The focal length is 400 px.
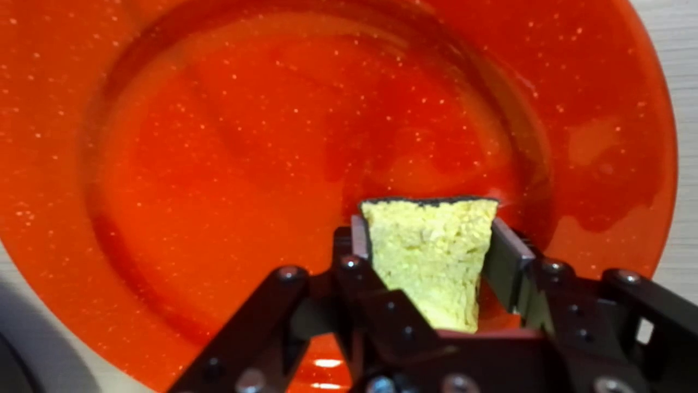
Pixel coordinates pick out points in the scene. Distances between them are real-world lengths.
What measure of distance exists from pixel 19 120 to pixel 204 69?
7.5 centimetres

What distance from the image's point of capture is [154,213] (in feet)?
0.58

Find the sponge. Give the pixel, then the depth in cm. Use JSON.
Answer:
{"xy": [431, 256], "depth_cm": 15.2}

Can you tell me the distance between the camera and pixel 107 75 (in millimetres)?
150

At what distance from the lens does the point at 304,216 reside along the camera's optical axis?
17.3cm

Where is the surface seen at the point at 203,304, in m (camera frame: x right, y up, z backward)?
(-0.071, -0.053, -0.196)

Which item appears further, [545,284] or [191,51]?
[191,51]

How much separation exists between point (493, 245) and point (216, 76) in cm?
12.2

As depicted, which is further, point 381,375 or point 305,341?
point 305,341

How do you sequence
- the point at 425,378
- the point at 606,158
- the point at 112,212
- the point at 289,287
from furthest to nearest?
the point at 112,212 → the point at 606,158 → the point at 289,287 → the point at 425,378

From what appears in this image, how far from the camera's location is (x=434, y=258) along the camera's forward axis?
152 millimetres

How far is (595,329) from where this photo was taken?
0.09m

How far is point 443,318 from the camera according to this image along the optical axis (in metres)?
0.15

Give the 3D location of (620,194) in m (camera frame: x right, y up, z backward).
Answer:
(0.099, 0.001, -0.146)

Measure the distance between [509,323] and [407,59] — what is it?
120 mm

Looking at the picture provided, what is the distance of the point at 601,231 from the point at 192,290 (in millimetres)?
179

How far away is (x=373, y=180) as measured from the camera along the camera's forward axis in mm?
163

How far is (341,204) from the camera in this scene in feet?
0.56
